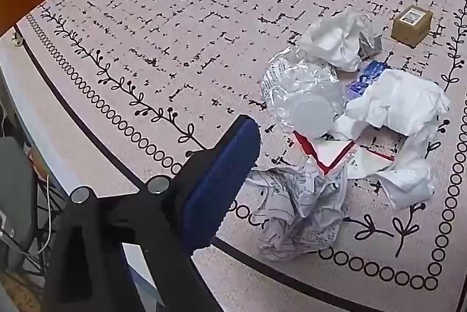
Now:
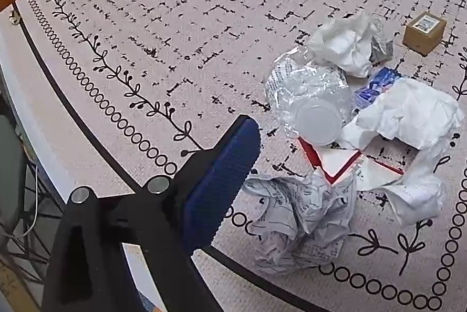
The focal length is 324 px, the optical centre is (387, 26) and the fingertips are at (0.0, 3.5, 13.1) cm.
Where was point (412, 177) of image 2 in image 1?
[402, 163]
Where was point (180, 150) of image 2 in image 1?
[185, 151]
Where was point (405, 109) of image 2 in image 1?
[392, 98]
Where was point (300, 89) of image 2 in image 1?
[293, 86]
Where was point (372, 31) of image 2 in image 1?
[359, 27]
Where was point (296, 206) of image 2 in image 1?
[292, 194]
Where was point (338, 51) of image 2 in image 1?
[327, 48]
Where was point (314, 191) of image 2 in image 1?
[308, 178]
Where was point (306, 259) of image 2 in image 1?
[306, 245]
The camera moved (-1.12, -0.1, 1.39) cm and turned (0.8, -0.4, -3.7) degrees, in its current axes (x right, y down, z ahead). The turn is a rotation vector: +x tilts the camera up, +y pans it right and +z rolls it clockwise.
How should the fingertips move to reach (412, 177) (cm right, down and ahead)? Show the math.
Same point in image 1: (402, 163)
Lens distortion: too large to triangulate
Depth ~ 20.2 cm
Right of the camera ~ 1.7 cm
Down from the camera ~ 10.2 cm
Offset = (right, down, depth) - fingertips = (1.7, 10.2, 20.2) - (0.0, 3.5, 13.1) = (1.7, 6.7, 7.1) cm
If I closed now, would that point be between the fingertips? no
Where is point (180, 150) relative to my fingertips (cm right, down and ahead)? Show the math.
Same point in image 1: (185, 151)
Lens distortion: too large to triangulate
Depth ~ 19.5 cm
Right of the camera ~ -15.6 cm
Down from the camera ~ 9.4 cm
Offset = (right, down, depth) - fingertips = (-15.6, 9.4, 19.5) - (0.0, 3.5, 13.1) = (-15.6, 5.9, 6.4) cm
If I closed now, would that point be between the fingertips? no
